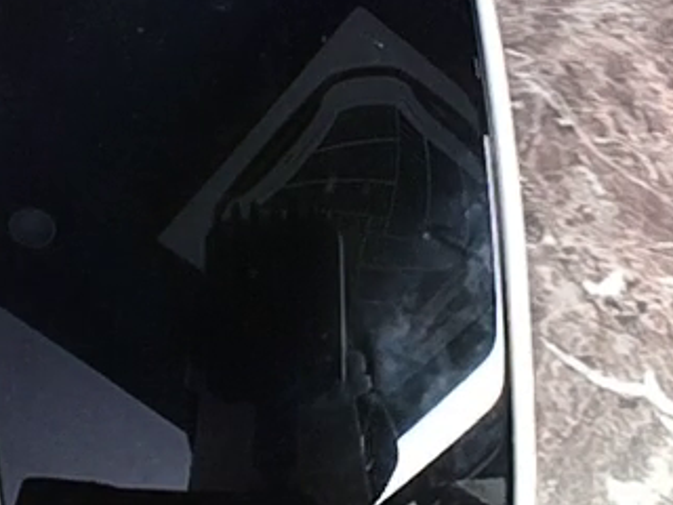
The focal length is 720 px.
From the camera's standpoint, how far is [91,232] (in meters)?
0.09

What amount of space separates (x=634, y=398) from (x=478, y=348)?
0.616 feet

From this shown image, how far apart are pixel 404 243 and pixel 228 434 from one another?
3.3cm

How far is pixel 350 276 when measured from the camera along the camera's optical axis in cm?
9.1

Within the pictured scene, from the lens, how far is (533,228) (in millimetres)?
276

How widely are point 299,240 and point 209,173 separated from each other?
0.01 metres

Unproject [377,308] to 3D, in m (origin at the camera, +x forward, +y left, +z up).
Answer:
(0.091, -0.005, -0.007)

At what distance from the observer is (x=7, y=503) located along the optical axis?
87 millimetres

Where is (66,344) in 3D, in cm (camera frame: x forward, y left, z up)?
(8.9, 3.5, -1.2)

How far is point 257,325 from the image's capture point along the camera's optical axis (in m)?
0.09

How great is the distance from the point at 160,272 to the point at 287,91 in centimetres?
2.8

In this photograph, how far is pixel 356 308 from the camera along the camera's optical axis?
0.09 m

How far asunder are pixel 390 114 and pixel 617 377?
19.8 centimetres

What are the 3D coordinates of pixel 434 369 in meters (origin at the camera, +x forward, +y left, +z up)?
(0.091, -0.013, -0.015)

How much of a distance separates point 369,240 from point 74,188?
1.53 inches

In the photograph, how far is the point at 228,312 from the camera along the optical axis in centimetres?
9.0

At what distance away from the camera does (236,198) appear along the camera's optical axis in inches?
3.58

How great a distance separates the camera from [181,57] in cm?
9.1
